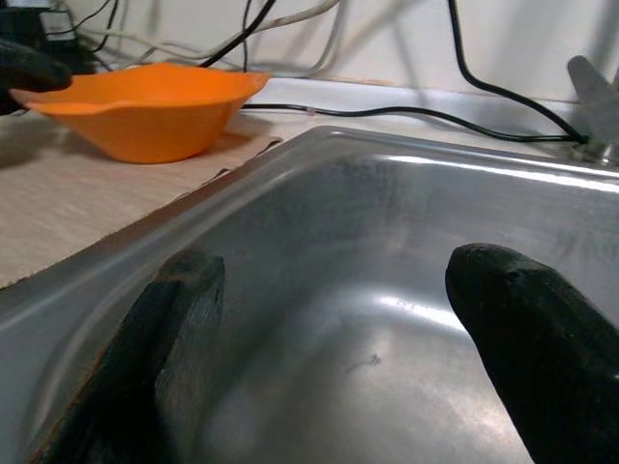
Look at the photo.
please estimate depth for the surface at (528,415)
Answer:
The depth is 7.2 cm.
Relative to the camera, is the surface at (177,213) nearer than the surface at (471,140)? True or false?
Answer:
true
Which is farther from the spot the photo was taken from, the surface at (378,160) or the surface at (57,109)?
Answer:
That would be the surface at (378,160).
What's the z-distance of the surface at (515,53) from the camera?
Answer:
Close to 38.6 cm.
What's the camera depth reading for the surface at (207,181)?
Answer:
The depth is 29.5 cm.
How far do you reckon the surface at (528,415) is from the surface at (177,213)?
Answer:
It comes to 22.2 cm.
